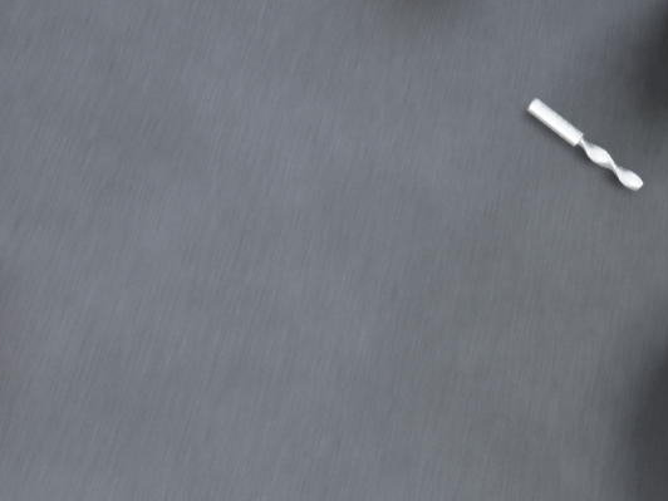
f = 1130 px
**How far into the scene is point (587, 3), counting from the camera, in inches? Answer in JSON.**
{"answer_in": 22.6}

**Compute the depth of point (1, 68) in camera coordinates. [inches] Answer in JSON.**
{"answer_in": 19.5}

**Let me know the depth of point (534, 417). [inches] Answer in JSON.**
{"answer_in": 19.7}

